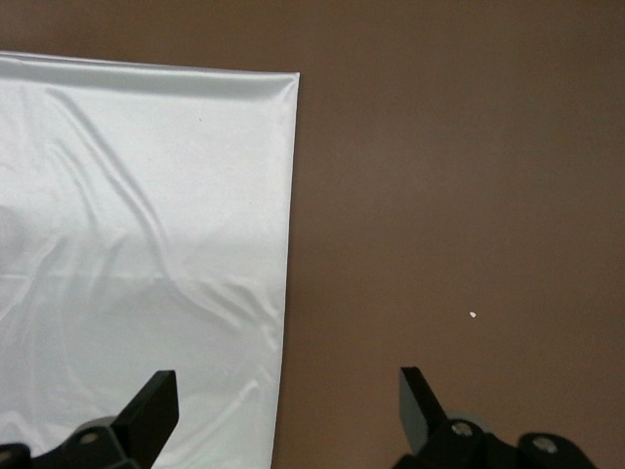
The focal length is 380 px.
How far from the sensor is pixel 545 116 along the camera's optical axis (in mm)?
570

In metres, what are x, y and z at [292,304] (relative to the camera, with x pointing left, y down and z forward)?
(0.036, 0.109, 0.606)

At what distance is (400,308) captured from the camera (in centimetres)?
60.3

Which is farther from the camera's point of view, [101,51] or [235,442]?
[235,442]

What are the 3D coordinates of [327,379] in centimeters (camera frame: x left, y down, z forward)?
(-2.1, 23.5, 61.7)

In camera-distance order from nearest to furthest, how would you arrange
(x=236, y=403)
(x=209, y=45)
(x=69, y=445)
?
1. (x=69, y=445)
2. (x=209, y=45)
3. (x=236, y=403)

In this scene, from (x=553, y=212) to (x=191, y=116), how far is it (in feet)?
1.898

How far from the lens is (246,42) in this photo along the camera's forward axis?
0.567m

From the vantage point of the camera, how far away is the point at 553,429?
24.32 inches

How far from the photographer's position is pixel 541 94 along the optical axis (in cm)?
56.7

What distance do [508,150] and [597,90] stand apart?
0.157 m

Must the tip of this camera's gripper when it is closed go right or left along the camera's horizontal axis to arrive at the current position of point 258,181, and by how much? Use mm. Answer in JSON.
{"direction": "left", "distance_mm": 77}

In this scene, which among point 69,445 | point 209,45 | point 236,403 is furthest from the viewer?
point 236,403

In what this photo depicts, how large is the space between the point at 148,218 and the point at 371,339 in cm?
40.3

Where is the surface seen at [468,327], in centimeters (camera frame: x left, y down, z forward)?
(-24.6, 14.7, 60.4)

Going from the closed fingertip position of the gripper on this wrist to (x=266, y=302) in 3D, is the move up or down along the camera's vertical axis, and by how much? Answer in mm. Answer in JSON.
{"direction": "down", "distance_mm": 46}

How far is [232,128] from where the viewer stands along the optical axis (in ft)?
1.899

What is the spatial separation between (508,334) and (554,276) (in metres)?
0.117

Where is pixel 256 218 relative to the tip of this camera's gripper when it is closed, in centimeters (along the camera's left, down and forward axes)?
(8.1, -8.7, 42.8)

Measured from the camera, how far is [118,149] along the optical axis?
1.914 feet

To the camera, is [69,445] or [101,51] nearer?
[69,445]

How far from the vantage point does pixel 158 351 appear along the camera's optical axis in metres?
0.614

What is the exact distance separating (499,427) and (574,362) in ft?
0.531

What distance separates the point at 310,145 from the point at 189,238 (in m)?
0.239

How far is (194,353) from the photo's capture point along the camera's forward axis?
614 mm

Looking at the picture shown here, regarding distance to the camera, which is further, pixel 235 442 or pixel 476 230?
pixel 235 442

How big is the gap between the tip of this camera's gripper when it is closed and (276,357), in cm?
47.1
